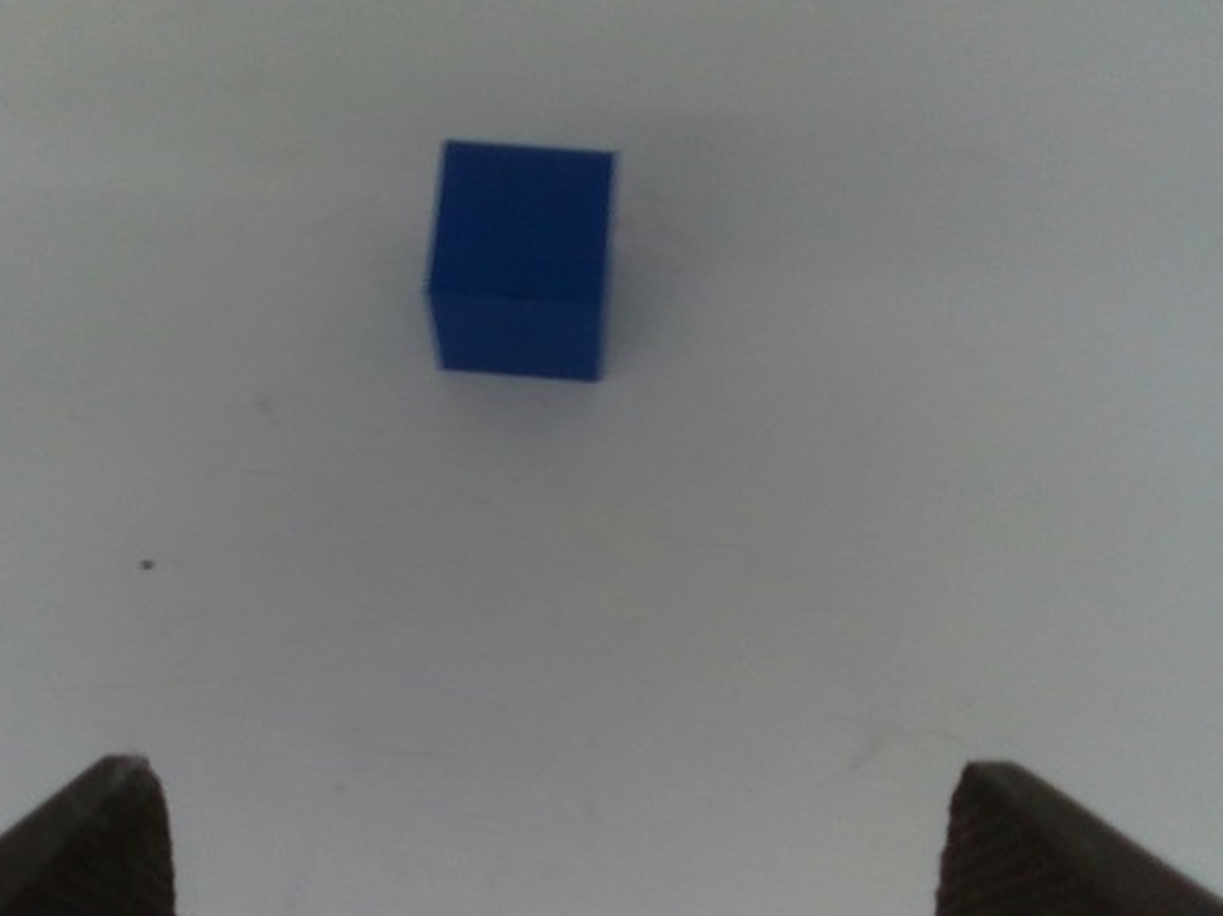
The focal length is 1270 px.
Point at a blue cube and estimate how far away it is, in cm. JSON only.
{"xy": [519, 266], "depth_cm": 36.4}
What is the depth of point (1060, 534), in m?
0.383
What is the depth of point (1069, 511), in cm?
38.5
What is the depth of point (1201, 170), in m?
0.425
